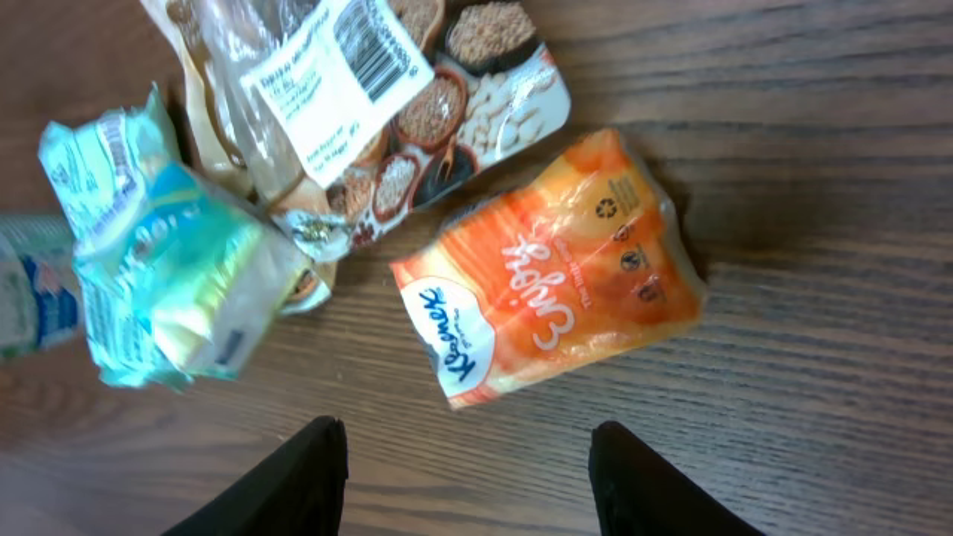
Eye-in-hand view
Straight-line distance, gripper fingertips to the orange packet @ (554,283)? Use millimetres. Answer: 44 millimeters
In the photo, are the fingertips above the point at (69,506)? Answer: yes
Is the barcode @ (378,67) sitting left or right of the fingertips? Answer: left
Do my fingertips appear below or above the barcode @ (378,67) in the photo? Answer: below
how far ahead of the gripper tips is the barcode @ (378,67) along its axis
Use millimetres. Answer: 53 millimeters
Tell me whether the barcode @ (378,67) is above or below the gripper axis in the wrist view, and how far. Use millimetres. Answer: 66 millimeters up
